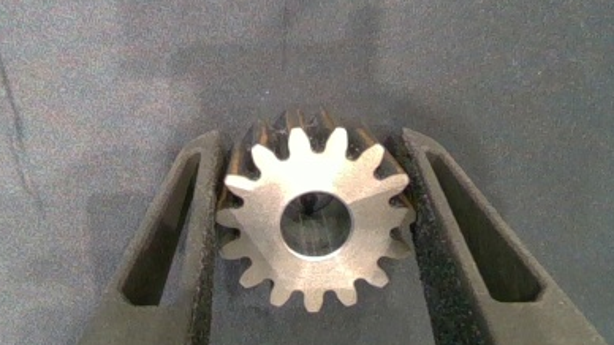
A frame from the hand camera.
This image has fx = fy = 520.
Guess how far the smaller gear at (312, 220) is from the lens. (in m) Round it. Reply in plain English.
The distance from the camera to the smaller gear at (312, 220) is 0.12 m.

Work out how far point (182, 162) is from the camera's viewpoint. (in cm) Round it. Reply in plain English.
The depth of point (182, 162) is 11 cm.

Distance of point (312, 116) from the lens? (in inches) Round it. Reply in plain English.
Along the camera's viewing axis, point (312, 116) is 5 in out.

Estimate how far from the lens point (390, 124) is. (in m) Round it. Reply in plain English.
In camera coordinates, point (390, 124) has a depth of 0.13 m.

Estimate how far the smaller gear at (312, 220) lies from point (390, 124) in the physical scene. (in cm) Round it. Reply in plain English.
The distance separating point (390, 124) and the smaller gear at (312, 220) is roughly 3 cm.

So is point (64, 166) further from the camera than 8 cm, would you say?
yep

